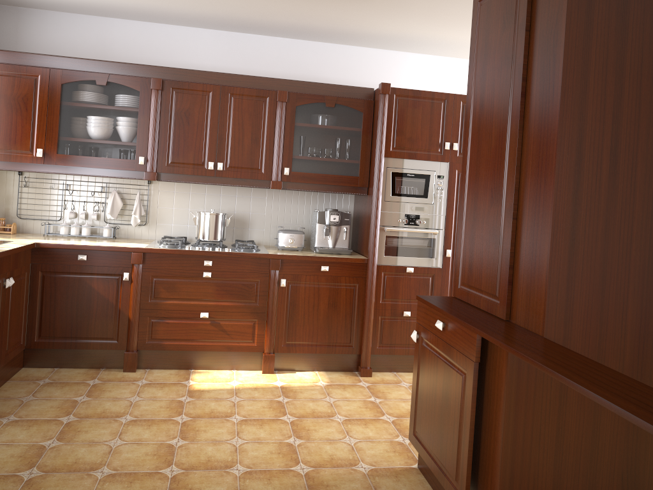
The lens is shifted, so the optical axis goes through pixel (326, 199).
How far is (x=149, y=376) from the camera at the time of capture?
3.60m

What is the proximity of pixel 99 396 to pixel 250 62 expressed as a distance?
257 cm

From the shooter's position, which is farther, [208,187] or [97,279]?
[208,187]

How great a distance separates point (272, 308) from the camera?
383 centimetres

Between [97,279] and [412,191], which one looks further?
[412,191]

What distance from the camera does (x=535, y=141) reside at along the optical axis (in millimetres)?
2045

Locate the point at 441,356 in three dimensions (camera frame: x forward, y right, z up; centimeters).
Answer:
(230, 47, -64)

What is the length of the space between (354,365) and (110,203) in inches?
83.8

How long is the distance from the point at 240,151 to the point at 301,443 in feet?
6.47

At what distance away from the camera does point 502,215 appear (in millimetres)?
2214

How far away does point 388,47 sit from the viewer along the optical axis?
449 centimetres

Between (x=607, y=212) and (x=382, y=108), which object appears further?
(x=382, y=108)

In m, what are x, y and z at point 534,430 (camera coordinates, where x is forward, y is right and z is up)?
(1.91, 0.70, -0.78)

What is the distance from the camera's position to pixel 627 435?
77.6 inches

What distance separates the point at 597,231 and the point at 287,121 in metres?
2.45

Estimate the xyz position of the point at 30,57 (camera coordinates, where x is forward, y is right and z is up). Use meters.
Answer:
(3.69, -1.93, 0.93)

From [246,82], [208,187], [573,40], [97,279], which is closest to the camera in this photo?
[573,40]

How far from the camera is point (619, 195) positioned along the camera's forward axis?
6.40 ft

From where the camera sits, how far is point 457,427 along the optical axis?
2090mm

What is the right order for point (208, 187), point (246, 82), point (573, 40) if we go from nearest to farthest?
point (573, 40)
point (246, 82)
point (208, 187)

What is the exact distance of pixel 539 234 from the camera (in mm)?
1979

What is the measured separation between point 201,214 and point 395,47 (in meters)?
2.01

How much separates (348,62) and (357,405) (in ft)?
8.51
